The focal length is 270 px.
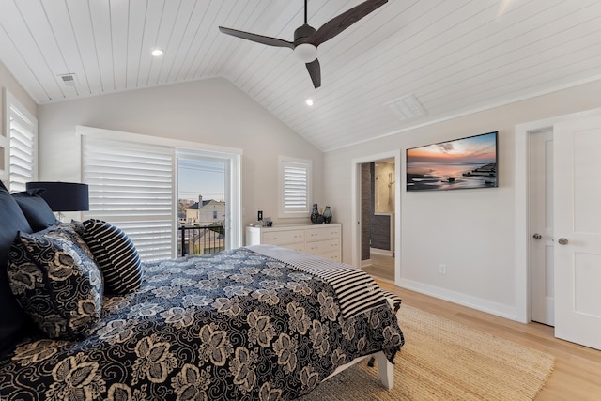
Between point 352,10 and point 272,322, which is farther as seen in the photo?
point 352,10

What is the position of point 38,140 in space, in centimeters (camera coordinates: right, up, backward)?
(-288, 66, -296)

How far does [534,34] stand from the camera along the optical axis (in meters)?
2.35

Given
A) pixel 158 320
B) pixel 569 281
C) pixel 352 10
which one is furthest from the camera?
pixel 569 281

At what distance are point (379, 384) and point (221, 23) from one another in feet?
11.3

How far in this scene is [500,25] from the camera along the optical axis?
238cm

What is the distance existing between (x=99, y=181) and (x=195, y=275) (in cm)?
234

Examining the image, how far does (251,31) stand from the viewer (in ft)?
9.96

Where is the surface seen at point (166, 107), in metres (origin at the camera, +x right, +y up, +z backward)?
(-1.87, 1.30, -3.76)

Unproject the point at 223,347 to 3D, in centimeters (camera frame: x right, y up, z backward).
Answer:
(-34, -65, -120)

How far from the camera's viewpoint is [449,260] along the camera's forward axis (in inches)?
142

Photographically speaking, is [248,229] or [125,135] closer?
[125,135]

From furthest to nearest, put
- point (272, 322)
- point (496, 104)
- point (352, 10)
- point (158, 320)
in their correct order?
point (496, 104), point (352, 10), point (272, 322), point (158, 320)

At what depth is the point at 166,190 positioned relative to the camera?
3666 mm

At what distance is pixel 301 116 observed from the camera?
185 inches

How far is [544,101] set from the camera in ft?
9.18

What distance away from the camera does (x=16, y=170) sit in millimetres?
2412

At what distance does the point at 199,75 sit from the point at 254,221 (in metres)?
2.38

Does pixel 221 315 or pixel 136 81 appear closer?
pixel 221 315

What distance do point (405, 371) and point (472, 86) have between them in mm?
2997

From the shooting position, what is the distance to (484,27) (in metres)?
2.44

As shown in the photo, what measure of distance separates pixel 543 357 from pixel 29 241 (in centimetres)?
345

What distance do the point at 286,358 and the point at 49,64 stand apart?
9.95 feet
